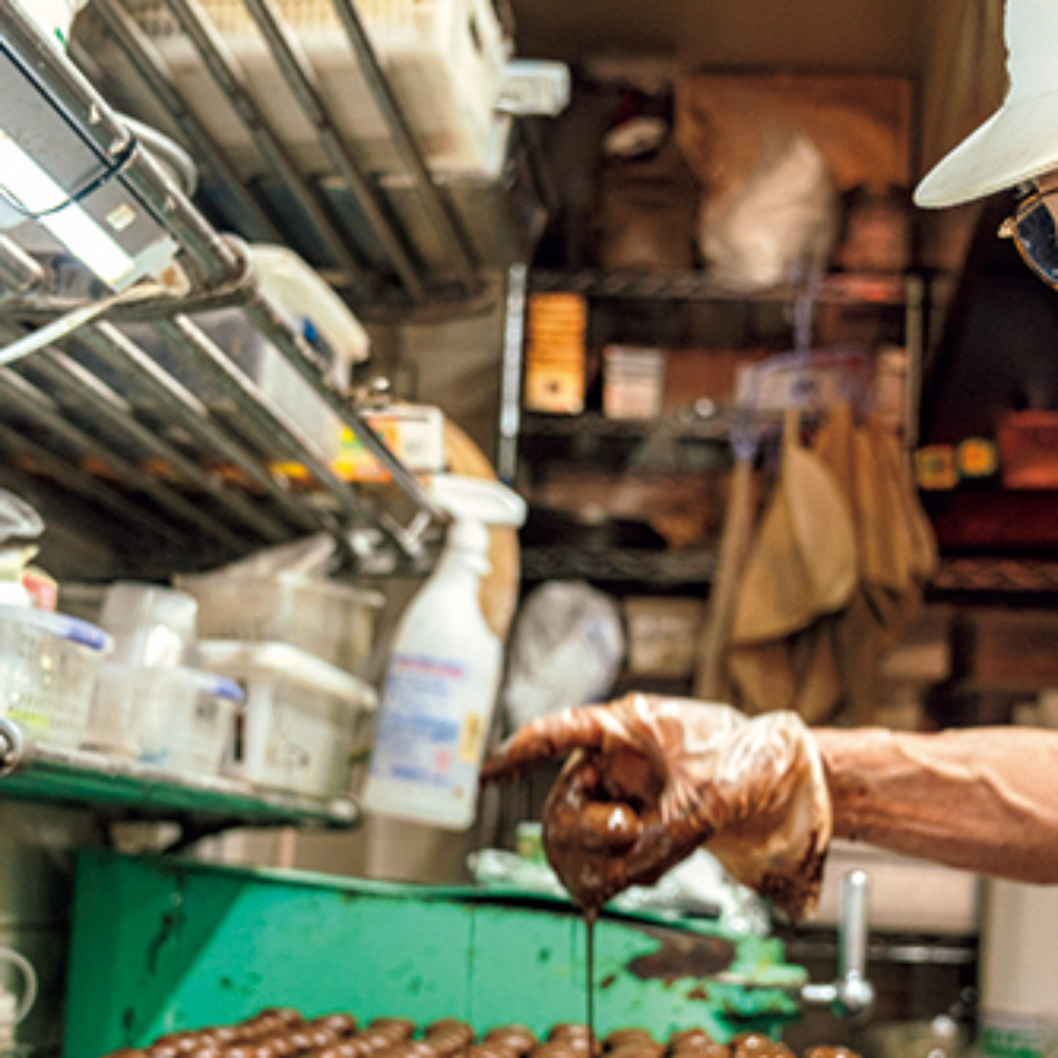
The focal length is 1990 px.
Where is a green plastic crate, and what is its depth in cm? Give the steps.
Location: (375, 961)
Edge pixels: (71, 955), (799, 974)
Size in the image = √((799 − 71)² + (974 − 955)²) = 728 px
Physical size ≈ 56.8 cm
Depth = focal length × physical size / size in the image = 1990 × 56.8 / 728 = 155.3 cm
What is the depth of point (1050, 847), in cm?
103.4
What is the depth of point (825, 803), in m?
1.03
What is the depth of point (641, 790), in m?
1.02
